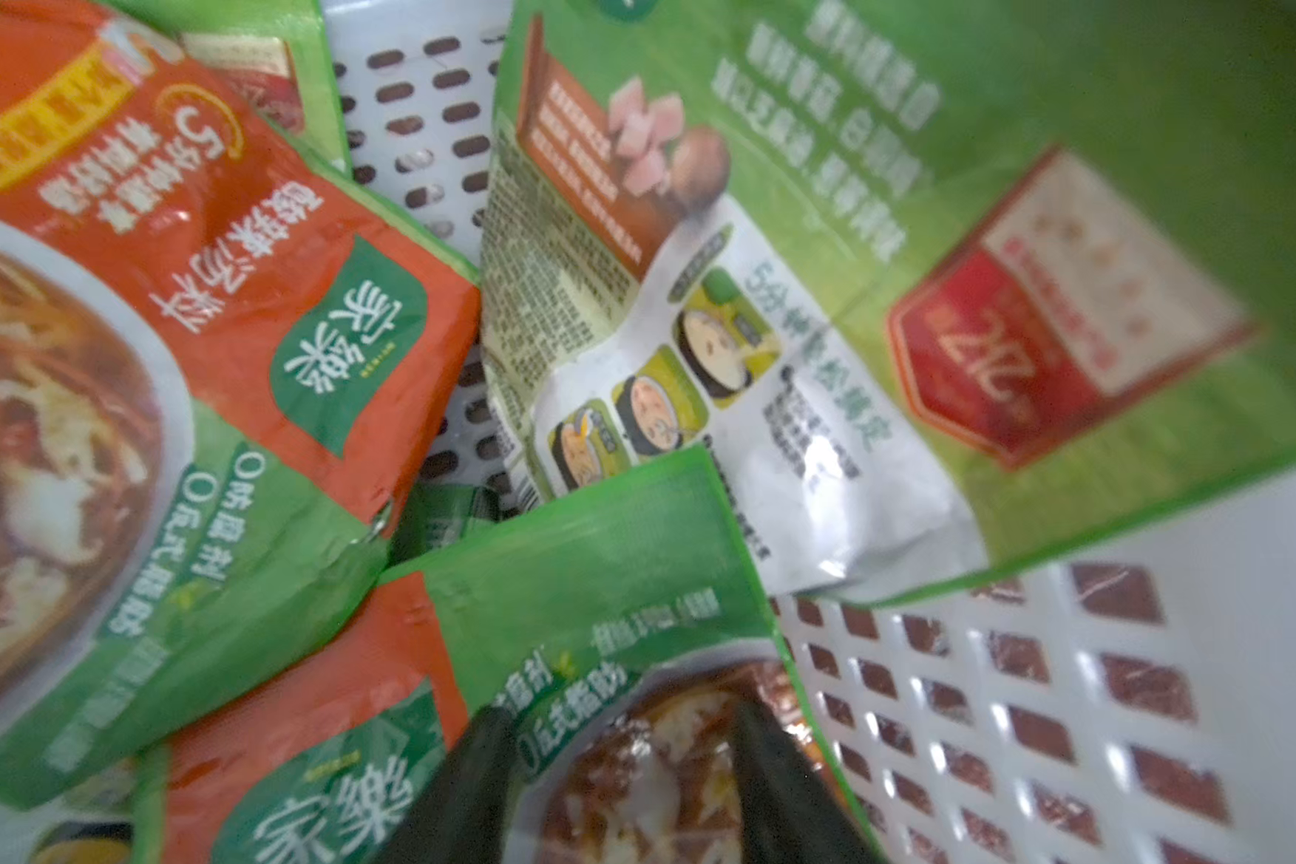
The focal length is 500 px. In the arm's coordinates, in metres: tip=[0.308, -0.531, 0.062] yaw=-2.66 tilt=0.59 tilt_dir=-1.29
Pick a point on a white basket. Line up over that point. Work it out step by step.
White basket: pixel (1190, 694)
Spot straight below the gripper: (620, 722)
Error right in the picture ≈ 0.054 m
Error up in the picture ≈ 0.020 m
Picture right, in the arm's axes = (cos(yaw), sin(yaw)) = (cos(-2.66), sin(-2.66)) = (-0.886, -0.463)
Picture up, in the arm's axes = (-sin(yaw), cos(yaw)) = (0.463, -0.886)
Move = error right × picture right + error up × picture up = 0.054 × (-0.886, -0.463) + 0.020 × (0.463, -0.886) = (-0.039, -0.043) m
Target = tip + move = (0.308, -0.531) + (-0.039, -0.043) = (0.269, -0.574) m
Length of the move = √((-0.039)² + (-0.043)²) = 0.058 m
Lined up already (within 0.02 m)? 0.058 ≥ 0.02, so no
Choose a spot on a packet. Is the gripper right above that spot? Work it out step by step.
Packet: pixel (189, 334)
Spot straight below the gripper: (620, 722)
Error right in the picture ≈ -0.089 m
Error up in the picture ≈ 0.073 m
Picture right, in the arm's axes = (cos(yaw), sin(yaw)) = (cos(-2.66), sin(-2.66)) = (-0.886, -0.463)
Picture up, in the arm's axes = (-sin(yaw), cos(yaw)) = (0.463, -0.886)
Move = error right × picture right + error up × picture up = -0.089 × (-0.886, -0.463) + 0.073 × (0.463, -0.886) = (0.113, -0.023) m
Target = tip + move = (0.308, -0.531) + (0.113, -0.023) = (0.421, -0.554) m
Length of the move = √(0.113² + (-0.023)²) = 0.115 m
Lined up (within 0.02 m)? 0.115 ≥ 0.02, so no
